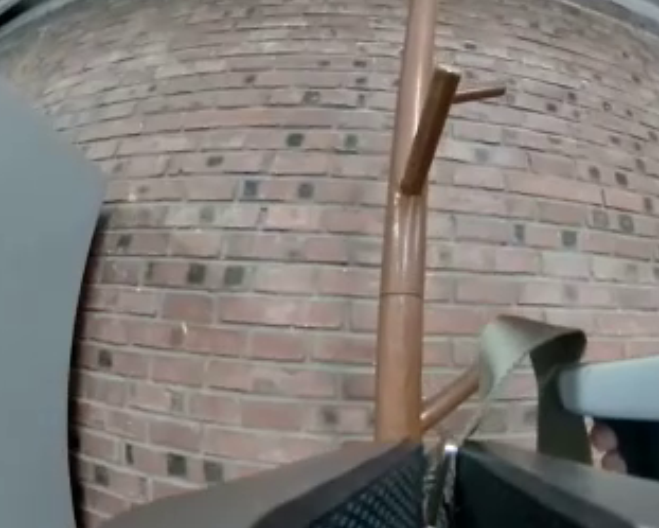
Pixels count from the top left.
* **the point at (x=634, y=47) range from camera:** 0.645 m.
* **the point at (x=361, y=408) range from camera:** 0.508 m.
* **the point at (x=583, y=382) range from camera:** 0.096 m.
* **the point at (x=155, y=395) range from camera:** 0.581 m.
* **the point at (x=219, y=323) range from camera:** 0.594 m.
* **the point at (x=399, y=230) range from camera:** 0.224 m.
